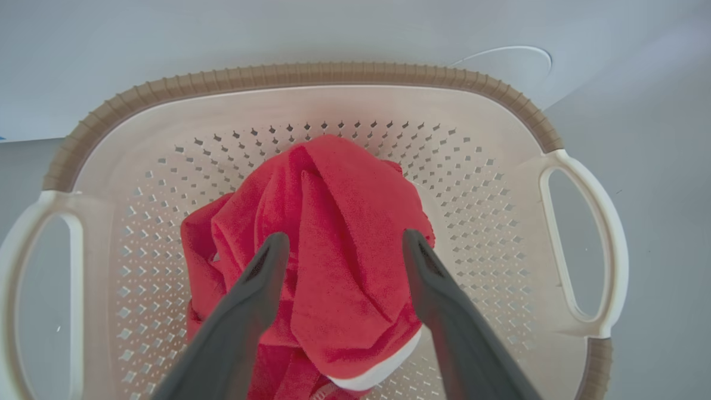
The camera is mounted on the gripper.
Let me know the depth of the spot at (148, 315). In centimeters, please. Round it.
19
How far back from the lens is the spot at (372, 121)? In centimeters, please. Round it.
23
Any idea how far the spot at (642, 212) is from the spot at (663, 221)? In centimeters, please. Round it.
4
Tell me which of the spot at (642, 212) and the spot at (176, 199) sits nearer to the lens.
spot at (176, 199)
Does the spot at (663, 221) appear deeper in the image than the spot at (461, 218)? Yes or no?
yes
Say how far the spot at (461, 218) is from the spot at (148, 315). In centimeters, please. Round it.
26
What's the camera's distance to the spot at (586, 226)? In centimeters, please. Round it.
38
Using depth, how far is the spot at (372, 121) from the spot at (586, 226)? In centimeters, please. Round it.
35
